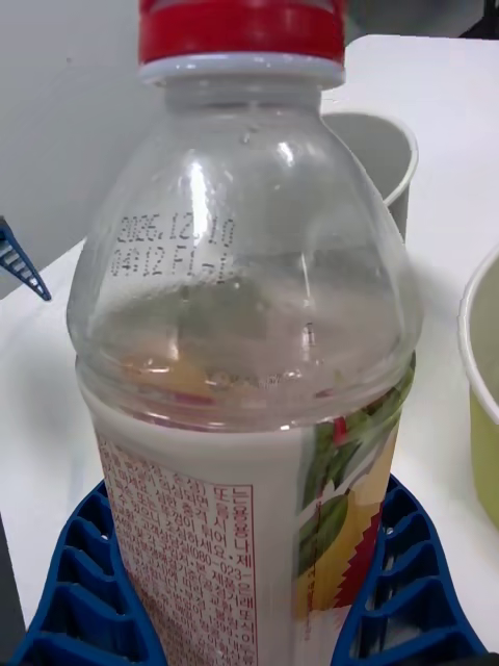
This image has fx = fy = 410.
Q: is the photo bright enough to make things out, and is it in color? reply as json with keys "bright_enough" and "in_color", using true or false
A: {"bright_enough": true, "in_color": true}
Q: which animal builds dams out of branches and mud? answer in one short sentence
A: beavers build dams out of branches and mud.
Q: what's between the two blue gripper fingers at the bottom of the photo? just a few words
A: a clear plastic bottle
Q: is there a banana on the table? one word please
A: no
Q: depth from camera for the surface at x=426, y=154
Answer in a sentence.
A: It's roughly 26.8 inches from the lens.
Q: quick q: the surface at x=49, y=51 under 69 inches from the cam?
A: yes
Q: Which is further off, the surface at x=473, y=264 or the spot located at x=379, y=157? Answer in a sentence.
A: That would be the surface at x=473, y=264.
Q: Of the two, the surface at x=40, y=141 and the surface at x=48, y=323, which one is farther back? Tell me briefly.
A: Probably the surface at x=40, y=141.
